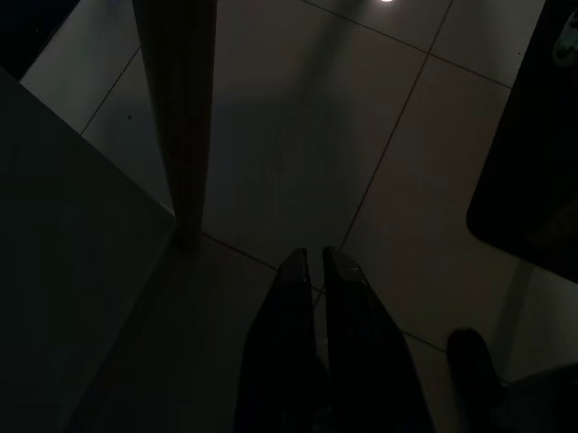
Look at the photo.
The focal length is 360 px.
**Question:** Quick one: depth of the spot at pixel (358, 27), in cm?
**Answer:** It's 84.5 centimeters away.

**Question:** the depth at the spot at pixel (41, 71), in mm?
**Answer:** Somewhere near 797 millimeters.

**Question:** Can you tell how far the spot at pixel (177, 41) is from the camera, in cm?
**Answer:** Roughly 21.8 centimeters.

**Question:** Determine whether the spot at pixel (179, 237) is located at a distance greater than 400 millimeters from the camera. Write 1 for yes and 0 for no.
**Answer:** 1

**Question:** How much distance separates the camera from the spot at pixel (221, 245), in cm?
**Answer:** Somewhere near 71.1 centimeters.

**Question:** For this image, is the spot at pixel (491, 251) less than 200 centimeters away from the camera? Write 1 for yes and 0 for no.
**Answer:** 1

